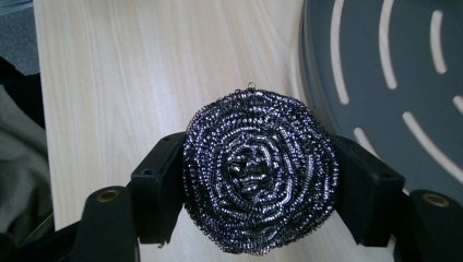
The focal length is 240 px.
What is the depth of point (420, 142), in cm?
18.2
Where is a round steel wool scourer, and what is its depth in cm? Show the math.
Location: (261, 166)
Edge pixels: (183, 171), (337, 171)
Size in pixels = 337 - 183 = 154 px
Real size ≈ 5.3 cm
Depth = focal length · real size / size in pixels = 240 · 5.3 / 154 = 8.3 cm
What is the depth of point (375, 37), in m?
0.20
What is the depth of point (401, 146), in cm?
18.3
